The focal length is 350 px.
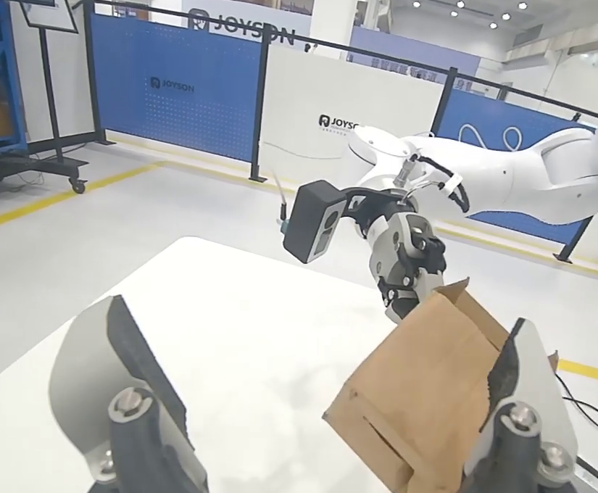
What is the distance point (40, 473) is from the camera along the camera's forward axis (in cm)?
30.1

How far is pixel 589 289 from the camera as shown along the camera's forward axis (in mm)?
2440

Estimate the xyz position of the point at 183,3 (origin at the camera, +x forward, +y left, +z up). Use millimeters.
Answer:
(3845, 1143, 2395)

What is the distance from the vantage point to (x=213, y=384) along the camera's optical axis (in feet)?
1.43

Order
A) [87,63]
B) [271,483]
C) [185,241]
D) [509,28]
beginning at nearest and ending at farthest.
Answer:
[271,483] → [185,241] → [87,63] → [509,28]

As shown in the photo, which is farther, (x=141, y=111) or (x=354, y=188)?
(x=141, y=111)

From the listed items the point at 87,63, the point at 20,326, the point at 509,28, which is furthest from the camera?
the point at 509,28

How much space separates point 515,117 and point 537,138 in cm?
24.7

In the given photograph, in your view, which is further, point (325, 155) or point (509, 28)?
point (509, 28)

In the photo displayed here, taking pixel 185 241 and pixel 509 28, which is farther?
pixel 509 28

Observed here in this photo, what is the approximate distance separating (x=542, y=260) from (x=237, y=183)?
2.75 m

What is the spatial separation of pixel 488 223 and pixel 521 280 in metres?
0.87

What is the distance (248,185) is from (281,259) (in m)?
1.28

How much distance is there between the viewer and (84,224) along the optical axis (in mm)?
2059

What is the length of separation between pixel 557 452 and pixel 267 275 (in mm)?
647

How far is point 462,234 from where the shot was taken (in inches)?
120.20

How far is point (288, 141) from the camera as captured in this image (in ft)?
10.43

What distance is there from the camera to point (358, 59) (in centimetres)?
312.4

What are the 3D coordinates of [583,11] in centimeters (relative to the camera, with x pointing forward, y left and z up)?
(495.6, -414.4, 348.5)

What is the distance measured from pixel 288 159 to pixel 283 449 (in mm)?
3054

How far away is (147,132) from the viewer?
3.48 m

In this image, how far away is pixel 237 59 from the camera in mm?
3023

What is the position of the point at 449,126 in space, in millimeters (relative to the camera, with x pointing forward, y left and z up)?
(2783, -1185, 946)
